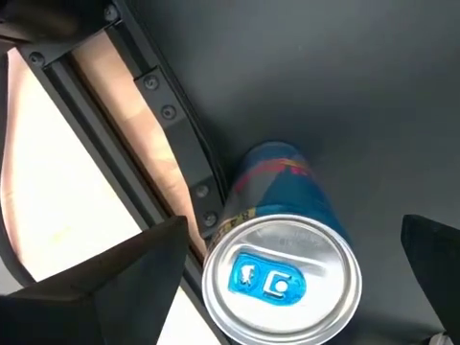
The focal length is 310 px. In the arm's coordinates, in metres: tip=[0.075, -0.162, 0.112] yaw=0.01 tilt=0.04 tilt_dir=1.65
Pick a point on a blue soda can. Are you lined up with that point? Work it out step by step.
Blue soda can: at (277, 259)
Spot straight below the gripper: (293, 229)
Gap right in the picture: about -0.006 m
Gap up in the picture: about -0.004 m
Picture right, in the arm's axes = (cos(yaw), sin(yaw)) = (cos(0.01), sin(0.01)) = (1.000, 0.010)
Picture up, in the arm's axes = (-sin(yaw), cos(yaw)) = (-0.010, 1.000)
Move = gap right * picture right + gap up * picture up = -0.006 * (1.000, 0.010) + (-0.004) * (-0.010, 1.000) = (-0.006, -0.004) m
Goal = tip + move = (0.075, -0.162) + (-0.006, -0.004) = (0.069, -0.166) m
Distance to move = sqrt((-0.006)^2 + (-0.004)^2) = 0.007 m
Lined up (within 0.02 m)? 0.007 < 0.02, so yes
